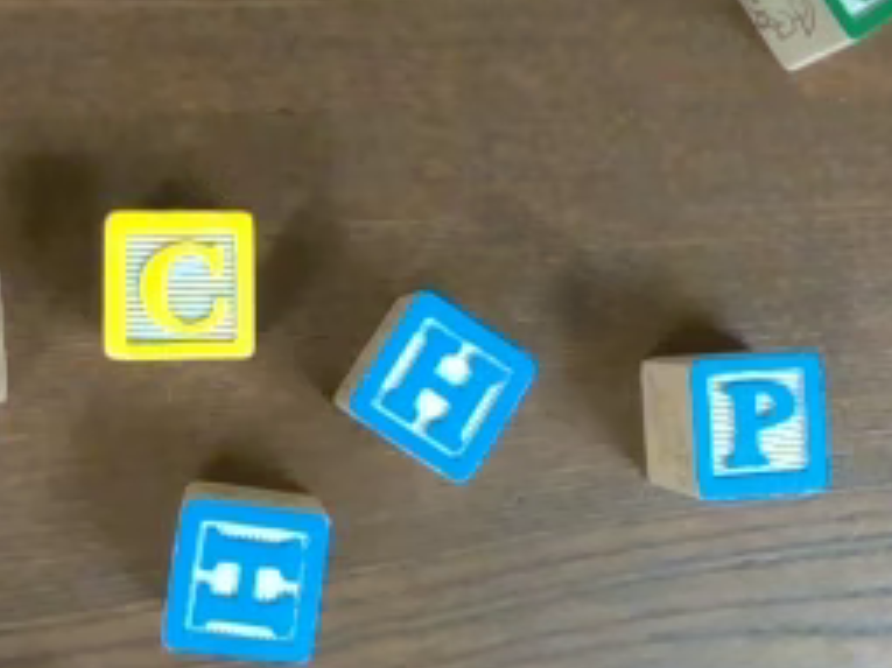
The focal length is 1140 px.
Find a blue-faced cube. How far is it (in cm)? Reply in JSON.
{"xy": [442, 379], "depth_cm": 23.7}
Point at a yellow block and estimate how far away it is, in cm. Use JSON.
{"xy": [176, 253], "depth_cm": 23.0}
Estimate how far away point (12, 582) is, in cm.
25.1
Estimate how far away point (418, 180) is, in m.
0.269
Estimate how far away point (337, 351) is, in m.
0.264
